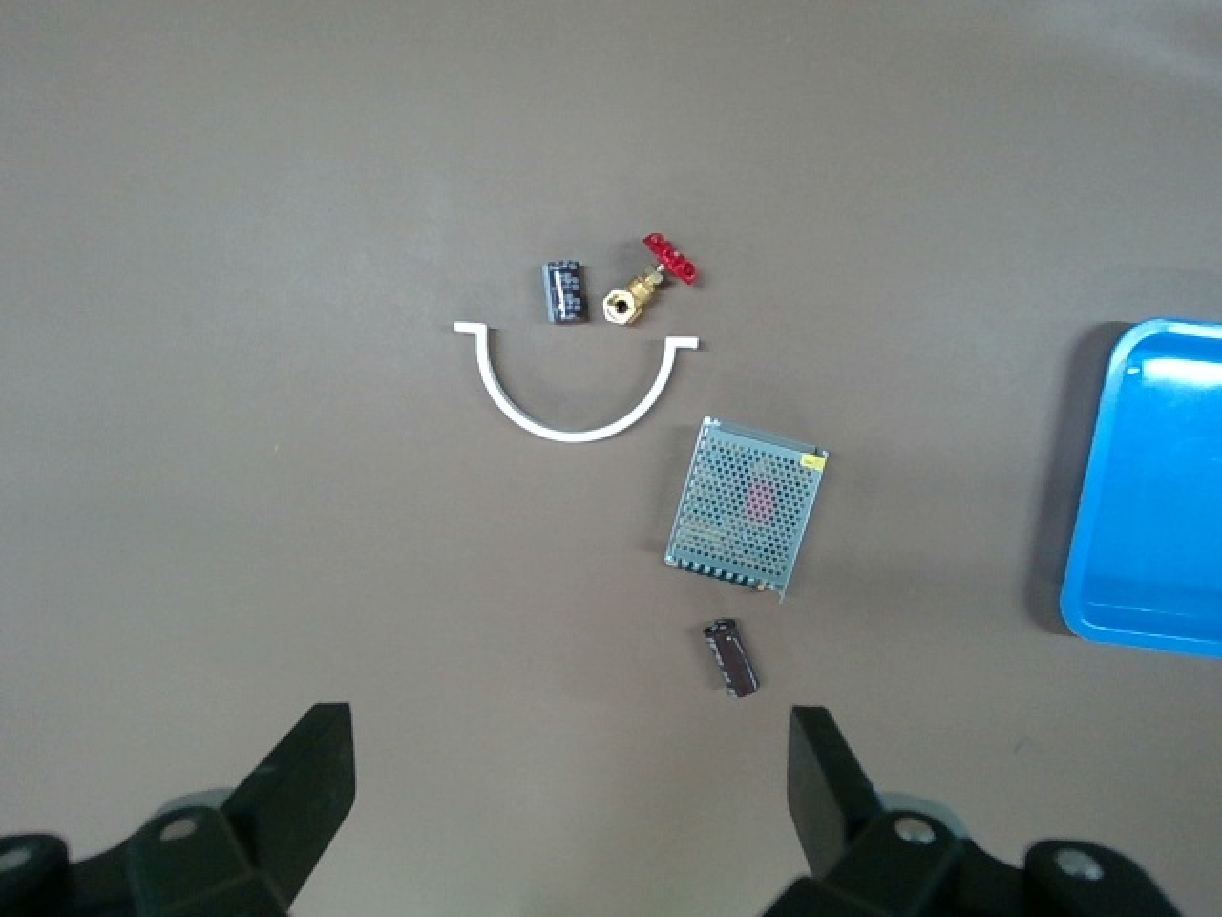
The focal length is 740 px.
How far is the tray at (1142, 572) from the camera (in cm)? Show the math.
True size ≈ 26.1 cm
Edges: (1141, 323), (1141, 646)
Size in the image = 646 − 323 = 323 px
Distance from the camera = focal length × true size ÷ size in the image = 740 × 26.1 ÷ 323 = 59.8 cm
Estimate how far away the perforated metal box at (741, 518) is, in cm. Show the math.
True size ≈ 12.7 cm
Edges: (725, 579), (766, 433)
Size in the image = √((766 − 725)² + (579 − 433)²) = 152 px
Distance from the camera = focal length × true size ÷ size in the image = 740 × 12.7 ÷ 152 = 61.8 cm
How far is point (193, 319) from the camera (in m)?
0.63
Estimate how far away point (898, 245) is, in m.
0.60
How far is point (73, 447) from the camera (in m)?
0.65
